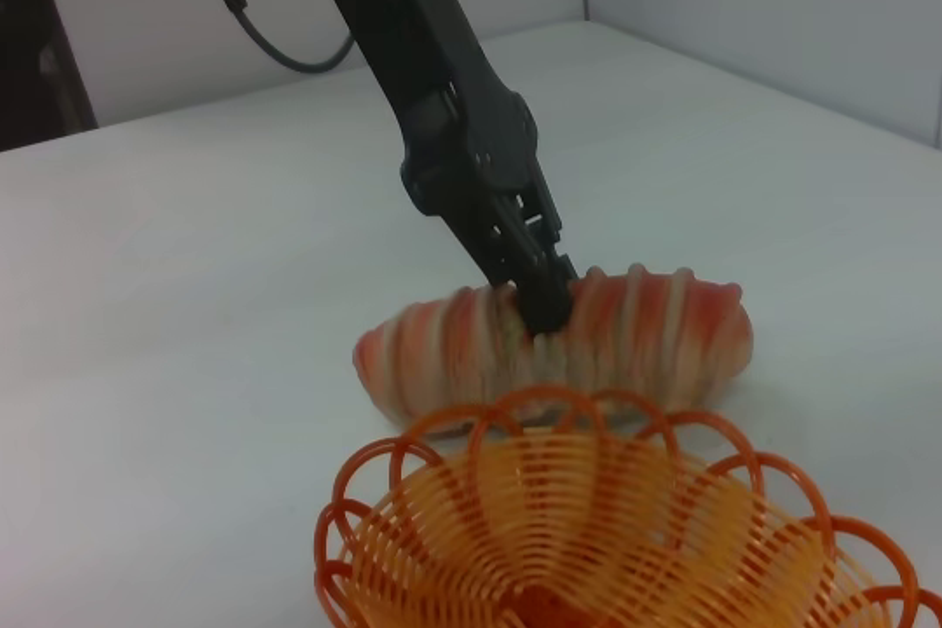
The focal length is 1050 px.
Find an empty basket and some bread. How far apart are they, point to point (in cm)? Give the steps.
Empty basket: pixel (518, 564), depth ≈ 32.3 cm
Bread: pixel (665, 327), depth ≈ 36.9 cm
Gap in the image plane ≈ 9.1 cm
Depth gap = 36.9 - 32.3 = 4.6 cm
Total distance = sqrt(gap in the image plane^2 + depth gap^2) = sqrt(9.1^2 + 4.6^2) = 10.2 cm
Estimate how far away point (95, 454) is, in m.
0.423
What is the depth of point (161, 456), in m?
0.417
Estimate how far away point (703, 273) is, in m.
0.502
